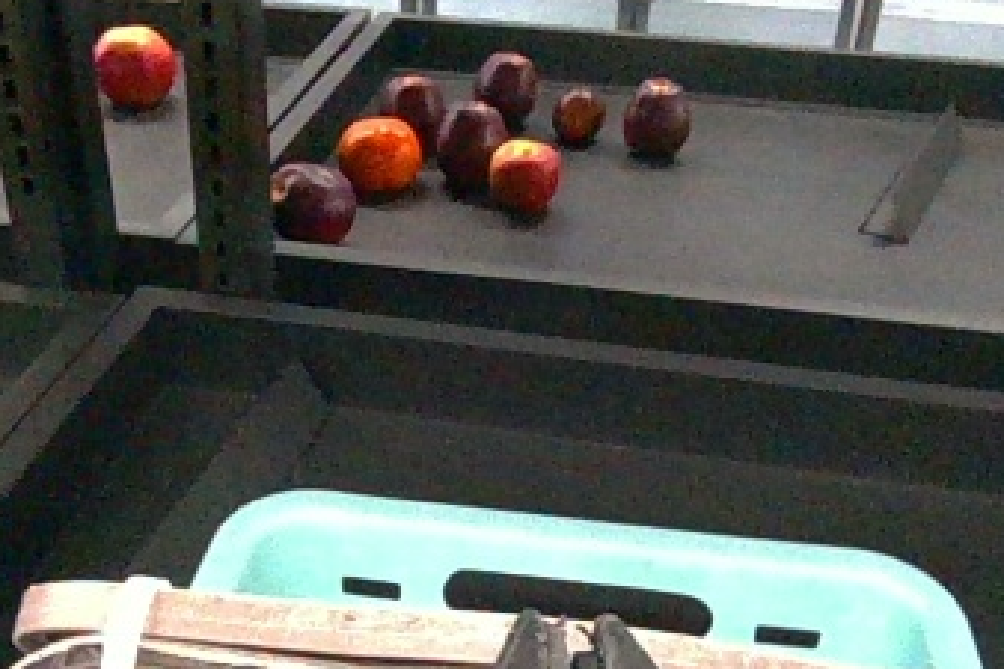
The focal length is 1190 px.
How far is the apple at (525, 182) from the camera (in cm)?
123.8
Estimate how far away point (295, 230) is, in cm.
111.3
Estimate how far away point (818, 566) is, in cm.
45.8
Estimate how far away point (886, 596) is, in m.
0.449
